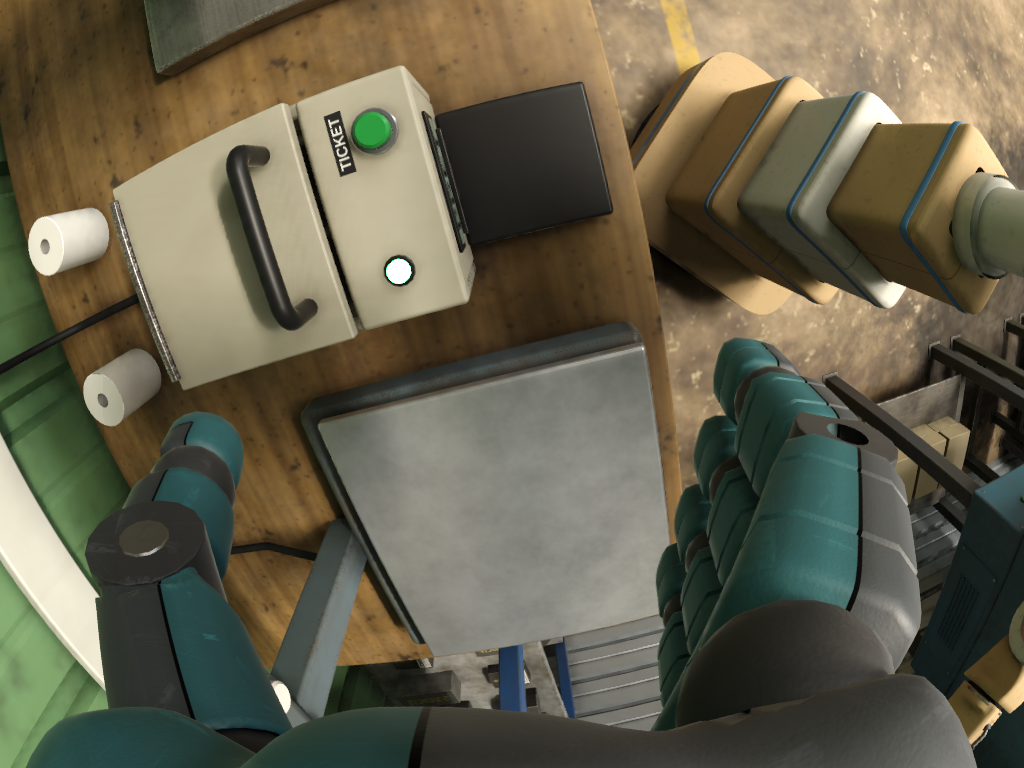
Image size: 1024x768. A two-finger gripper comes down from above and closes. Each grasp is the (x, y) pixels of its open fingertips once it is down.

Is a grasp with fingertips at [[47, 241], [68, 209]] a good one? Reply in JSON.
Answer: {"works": false, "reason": "finger_hits_object"}

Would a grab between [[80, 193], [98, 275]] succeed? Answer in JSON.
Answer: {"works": false, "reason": "slips"}

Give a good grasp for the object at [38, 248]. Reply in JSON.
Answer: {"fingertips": [[60, 204], [71, 277]]}

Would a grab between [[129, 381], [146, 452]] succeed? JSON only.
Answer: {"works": false, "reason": "finger_hits_object"}

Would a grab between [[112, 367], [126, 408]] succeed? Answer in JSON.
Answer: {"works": false, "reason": "too_narrow"}

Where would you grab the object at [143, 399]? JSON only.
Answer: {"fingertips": [[101, 356], [138, 419]]}

